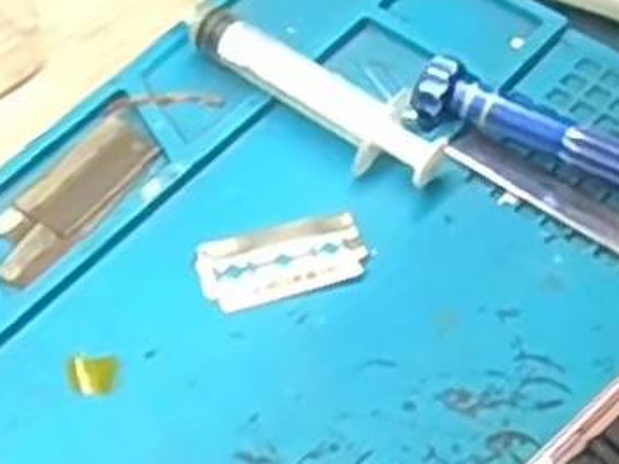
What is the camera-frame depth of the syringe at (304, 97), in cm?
33.1
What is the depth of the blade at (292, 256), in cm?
30.6
